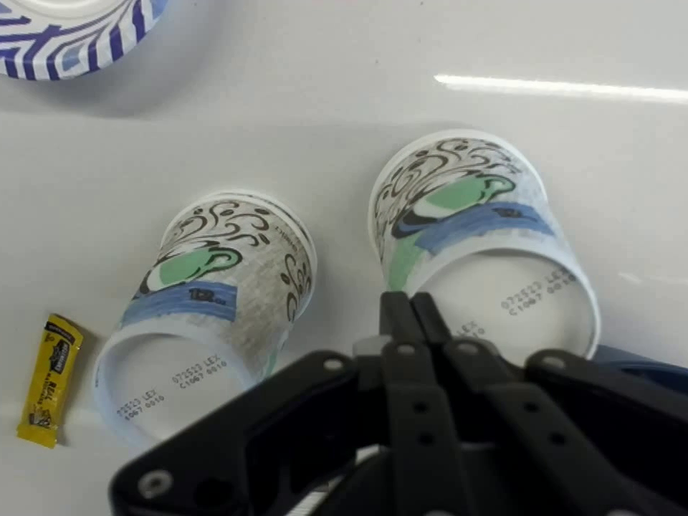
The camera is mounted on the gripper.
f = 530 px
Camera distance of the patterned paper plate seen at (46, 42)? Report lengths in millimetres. 243 millimetres
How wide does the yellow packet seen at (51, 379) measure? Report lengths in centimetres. 3 centimetres
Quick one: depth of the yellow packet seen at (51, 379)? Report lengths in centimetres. 35 centimetres
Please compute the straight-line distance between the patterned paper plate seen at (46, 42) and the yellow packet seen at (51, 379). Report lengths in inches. 8 inches
